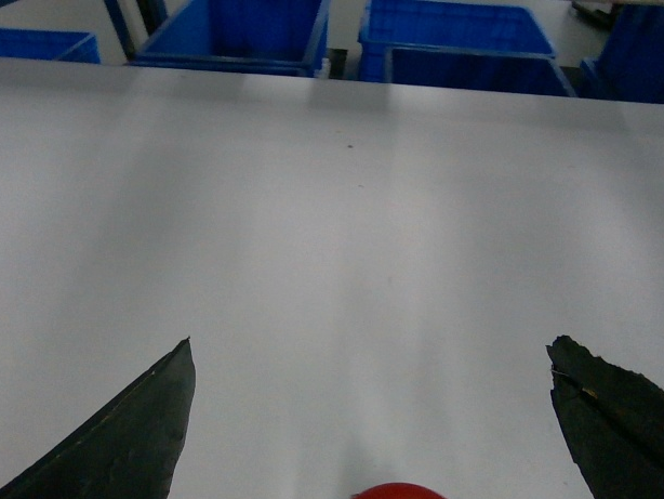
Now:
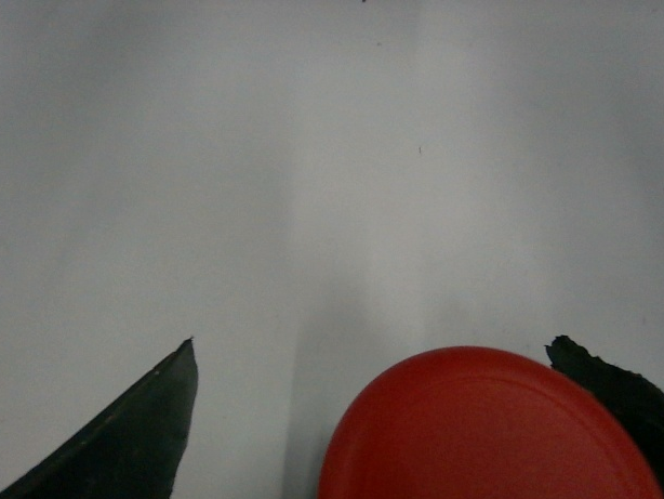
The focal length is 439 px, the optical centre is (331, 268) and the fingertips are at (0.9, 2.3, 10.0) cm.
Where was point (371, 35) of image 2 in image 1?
[355, 177]
